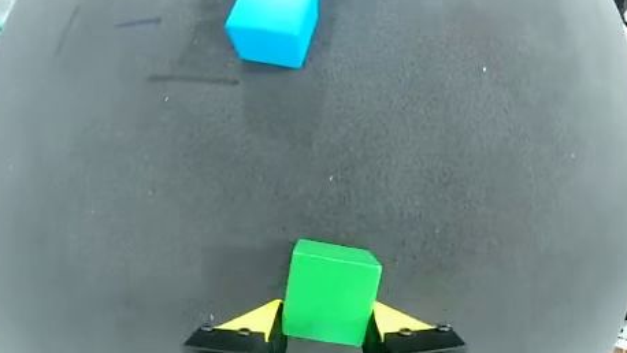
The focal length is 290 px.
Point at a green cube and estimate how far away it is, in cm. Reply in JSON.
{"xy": [333, 293], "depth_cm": 9.2}
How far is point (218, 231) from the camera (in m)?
0.120
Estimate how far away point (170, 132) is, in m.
0.119
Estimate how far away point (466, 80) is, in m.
0.126
